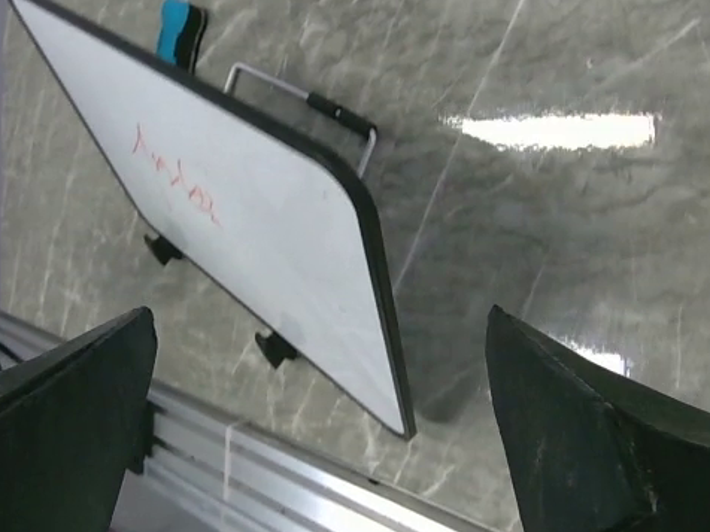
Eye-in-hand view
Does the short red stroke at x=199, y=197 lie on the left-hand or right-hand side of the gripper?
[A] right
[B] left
[B]
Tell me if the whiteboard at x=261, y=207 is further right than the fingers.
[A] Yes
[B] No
[B]
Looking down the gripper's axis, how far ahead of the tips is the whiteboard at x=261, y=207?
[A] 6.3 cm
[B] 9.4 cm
[B]
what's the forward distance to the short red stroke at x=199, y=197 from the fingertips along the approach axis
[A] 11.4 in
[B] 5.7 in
[B]
